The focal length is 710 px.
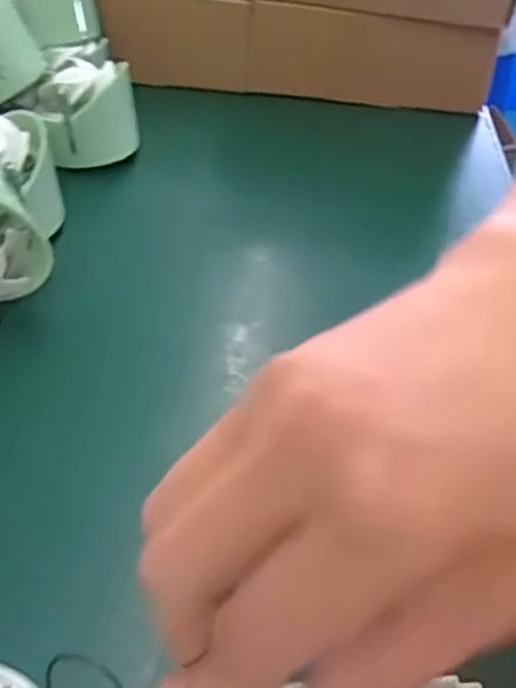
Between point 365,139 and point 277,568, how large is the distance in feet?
1.711

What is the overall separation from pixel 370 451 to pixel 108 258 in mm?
346

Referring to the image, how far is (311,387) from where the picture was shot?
0.497 feet

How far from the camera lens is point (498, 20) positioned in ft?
1.745

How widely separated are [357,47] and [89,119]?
24.4cm

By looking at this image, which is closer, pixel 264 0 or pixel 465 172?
pixel 264 0

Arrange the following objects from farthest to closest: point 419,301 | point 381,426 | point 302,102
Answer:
1. point 302,102
2. point 419,301
3. point 381,426

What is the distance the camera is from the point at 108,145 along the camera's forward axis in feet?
1.517

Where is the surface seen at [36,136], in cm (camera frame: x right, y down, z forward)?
(-11.8, -11.0, 38.6)

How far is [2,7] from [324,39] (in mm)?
245

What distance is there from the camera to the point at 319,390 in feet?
0.494

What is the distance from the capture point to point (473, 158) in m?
0.613

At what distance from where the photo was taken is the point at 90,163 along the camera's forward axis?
46.1 cm

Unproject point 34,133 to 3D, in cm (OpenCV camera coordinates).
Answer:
(-11.9, -11.2, 38.6)

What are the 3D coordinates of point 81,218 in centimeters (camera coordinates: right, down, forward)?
(-10.8, -7.7, 44.3)

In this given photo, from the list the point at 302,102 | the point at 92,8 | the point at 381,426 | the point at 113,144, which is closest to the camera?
the point at 381,426

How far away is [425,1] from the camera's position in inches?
20.74

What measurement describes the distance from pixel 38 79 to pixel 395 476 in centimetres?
41.4

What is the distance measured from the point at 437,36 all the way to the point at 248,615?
20.35 inches

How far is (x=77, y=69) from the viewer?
46.0 centimetres

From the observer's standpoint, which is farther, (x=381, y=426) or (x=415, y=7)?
(x=415, y=7)

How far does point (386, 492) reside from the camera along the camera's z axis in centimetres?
13.3

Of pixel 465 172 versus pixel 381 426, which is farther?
pixel 465 172
